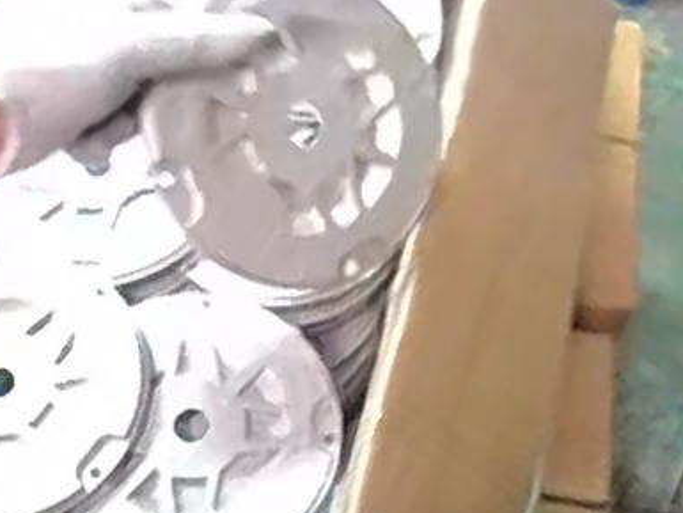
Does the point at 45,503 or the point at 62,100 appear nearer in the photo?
the point at 62,100

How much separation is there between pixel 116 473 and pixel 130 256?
12.1 centimetres

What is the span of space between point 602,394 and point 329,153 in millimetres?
300

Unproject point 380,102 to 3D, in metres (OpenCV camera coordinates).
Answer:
(0.017, -0.068, 0.543)

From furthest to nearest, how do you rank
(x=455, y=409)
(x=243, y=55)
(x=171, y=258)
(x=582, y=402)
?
1. (x=582, y=402)
2. (x=171, y=258)
3. (x=455, y=409)
4. (x=243, y=55)

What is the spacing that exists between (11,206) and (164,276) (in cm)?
9.0

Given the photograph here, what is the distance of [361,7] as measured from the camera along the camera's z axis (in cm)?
54.6

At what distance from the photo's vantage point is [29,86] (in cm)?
44.1

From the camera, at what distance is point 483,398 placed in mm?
581

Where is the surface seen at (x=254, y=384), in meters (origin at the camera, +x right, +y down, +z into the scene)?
(-0.042, 0.061, 0.581)

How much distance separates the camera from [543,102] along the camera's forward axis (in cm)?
67.1

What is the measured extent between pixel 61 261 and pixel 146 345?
6.6cm

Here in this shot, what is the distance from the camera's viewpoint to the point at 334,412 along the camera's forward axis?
57.7 centimetres

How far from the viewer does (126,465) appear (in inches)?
21.99

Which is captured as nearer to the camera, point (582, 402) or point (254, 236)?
point (254, 236)

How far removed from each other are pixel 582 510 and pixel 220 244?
0.32m

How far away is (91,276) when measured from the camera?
0.61 metres

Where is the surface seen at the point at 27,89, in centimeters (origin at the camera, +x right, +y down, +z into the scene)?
(-11.5, -6.1, 44.0)

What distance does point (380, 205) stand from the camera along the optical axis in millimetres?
541

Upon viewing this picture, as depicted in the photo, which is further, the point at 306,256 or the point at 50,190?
the point at 50,190

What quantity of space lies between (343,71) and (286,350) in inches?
5.48

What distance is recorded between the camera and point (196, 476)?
562mm

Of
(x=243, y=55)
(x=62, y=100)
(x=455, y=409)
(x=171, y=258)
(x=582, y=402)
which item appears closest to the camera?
(x=62, y=100)
